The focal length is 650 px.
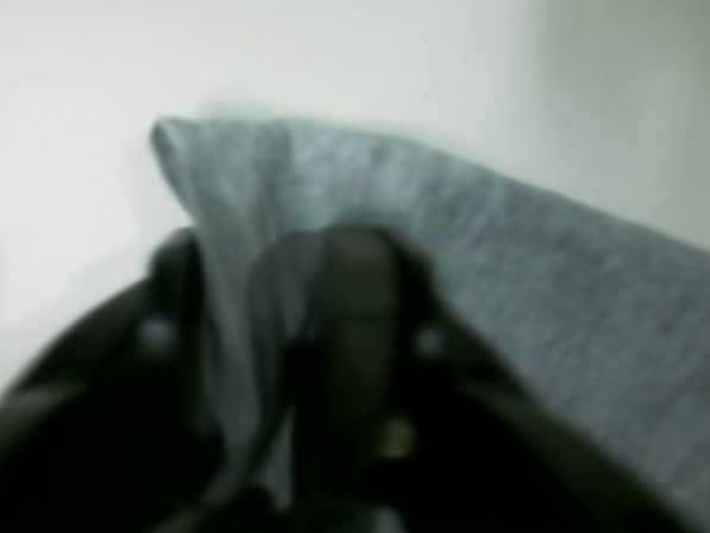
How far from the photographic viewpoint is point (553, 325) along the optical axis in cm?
11.8

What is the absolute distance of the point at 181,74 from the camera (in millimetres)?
113

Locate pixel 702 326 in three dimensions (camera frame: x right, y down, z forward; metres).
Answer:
(0.062, 0.011, 0.122)

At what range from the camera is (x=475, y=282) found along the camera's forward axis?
115 mm

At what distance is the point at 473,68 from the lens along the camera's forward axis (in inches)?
4.74

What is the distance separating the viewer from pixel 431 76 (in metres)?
0.119

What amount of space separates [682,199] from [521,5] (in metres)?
0.046

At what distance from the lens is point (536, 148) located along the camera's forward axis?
12.2 cm

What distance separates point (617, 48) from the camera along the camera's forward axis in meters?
0.124

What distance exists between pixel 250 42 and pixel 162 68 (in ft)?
0.053

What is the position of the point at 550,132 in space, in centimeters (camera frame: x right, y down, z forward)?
(3.5, -2.4, 12.2)

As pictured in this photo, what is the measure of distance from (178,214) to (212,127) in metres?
0.016

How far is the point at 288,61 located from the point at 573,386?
0.253 ft

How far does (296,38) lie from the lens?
0.381 feet

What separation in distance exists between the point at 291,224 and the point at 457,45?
0.145ft

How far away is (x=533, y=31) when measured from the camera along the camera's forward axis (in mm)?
122

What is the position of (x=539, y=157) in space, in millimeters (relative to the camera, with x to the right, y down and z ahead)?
(33, -19, 122)
